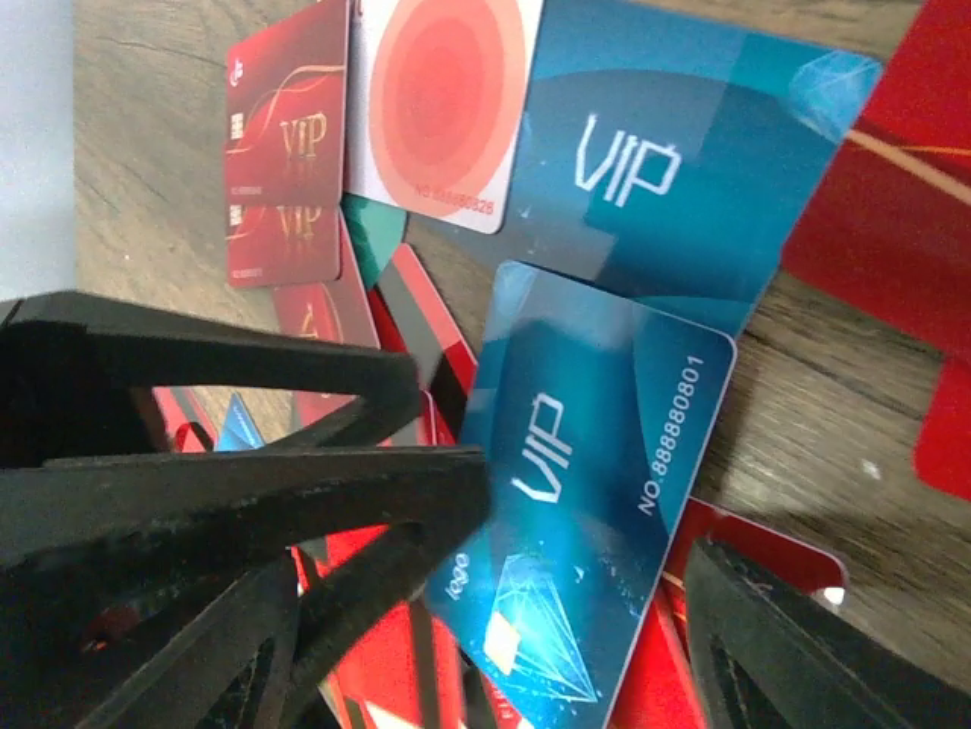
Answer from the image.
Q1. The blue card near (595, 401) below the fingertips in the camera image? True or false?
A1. False

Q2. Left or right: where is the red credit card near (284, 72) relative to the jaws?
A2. Left

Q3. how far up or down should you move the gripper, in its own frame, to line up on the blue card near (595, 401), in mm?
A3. 20 millimetres up

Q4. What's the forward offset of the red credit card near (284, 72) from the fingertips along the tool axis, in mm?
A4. About 128 millimetres

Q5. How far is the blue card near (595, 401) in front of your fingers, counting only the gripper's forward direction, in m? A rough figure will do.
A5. About 0.02 metres

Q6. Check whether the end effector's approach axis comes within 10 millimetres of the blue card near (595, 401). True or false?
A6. False

